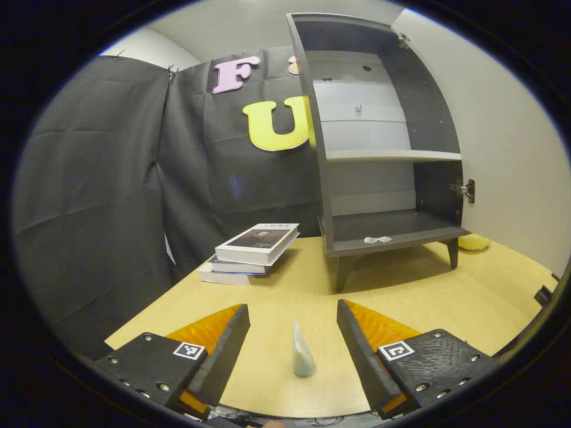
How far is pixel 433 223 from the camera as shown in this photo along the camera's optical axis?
1.313 feet

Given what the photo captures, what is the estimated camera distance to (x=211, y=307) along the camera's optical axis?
1.267 feet

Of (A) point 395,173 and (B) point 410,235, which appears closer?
(B) point 410,235

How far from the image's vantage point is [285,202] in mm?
829

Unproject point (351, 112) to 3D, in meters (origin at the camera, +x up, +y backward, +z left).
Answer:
(0.407, -0.551, -0.227)

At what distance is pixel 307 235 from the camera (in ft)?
2.795

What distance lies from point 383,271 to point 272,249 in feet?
1.030

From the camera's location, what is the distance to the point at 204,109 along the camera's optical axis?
80.4 centimetres

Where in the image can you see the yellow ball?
(472, 242)

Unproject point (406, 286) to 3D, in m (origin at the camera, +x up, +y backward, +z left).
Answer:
(-0.202, -0.363, -0.293)

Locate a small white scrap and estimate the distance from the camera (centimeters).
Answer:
(375, 240), 37.7 centimeters

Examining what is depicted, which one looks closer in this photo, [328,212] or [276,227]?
[328,212]

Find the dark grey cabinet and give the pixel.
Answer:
(377, 148)

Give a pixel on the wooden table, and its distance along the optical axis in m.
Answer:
(419, 303), 0.289 m

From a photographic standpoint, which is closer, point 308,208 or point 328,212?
point 328,212

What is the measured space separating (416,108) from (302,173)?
55.6 centimetres

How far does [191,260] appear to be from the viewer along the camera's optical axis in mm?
898

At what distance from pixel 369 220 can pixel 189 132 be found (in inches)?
37.53

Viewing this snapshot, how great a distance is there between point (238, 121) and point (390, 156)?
2.469 ft

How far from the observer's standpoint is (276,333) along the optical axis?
0.291 m

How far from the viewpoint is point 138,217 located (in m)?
0.683
